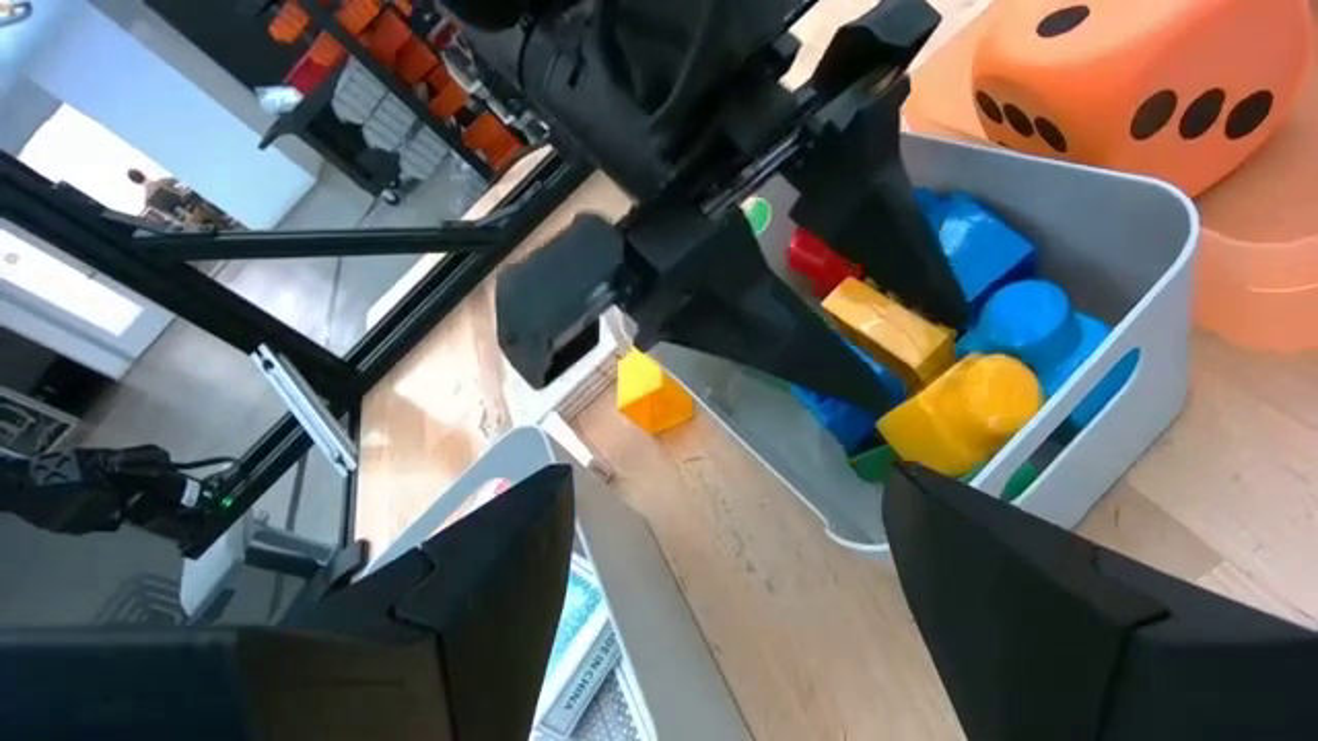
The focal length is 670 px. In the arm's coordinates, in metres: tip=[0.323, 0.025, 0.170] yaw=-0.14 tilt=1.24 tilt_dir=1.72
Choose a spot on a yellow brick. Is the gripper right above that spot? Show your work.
Yellow brick: at (655, 402)
Spot straight below the gripper: (1045, 735)
Offset right in the image ≈ -0.123 m
Offset up in the image ≈ 0.180 m
Image right, in the arm's axes = (cos(yaw), sin(yaw)) = (cos(-0.14), sin(-0.14)) = (0.990, -0.140)
Image up, in the arm's axes = (-sin(yaw), cos(yaw)) = (0.140, 0.990)
Move = offset right × image right + offset up × image up = -0.123 × (0.990, -0.140) + 0.180 × (0.140, 0.990) = (-0.097, 0.195) m
New position = tip + move = (0.323, 0.025) + (-0.097, 0.195) = (0.226, 0.220) m
Distance to move = √((-0.097)² + 0.195²) = 0.218 m
Lined up (within 0.02 m)? 0.218 ≥ 0.02, so no
